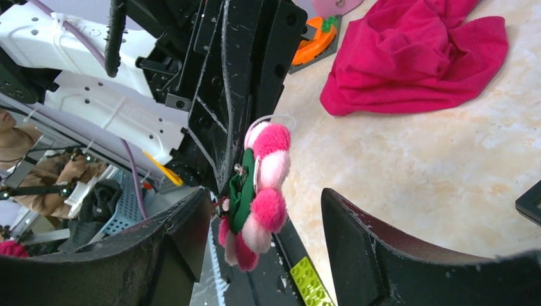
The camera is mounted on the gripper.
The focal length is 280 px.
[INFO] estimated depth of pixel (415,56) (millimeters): 338
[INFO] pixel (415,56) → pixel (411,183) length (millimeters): 154
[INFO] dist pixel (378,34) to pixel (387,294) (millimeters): 409
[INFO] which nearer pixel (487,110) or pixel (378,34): pixel (487,110)
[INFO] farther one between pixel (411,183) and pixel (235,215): pixel (411,183)
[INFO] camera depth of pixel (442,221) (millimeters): 284
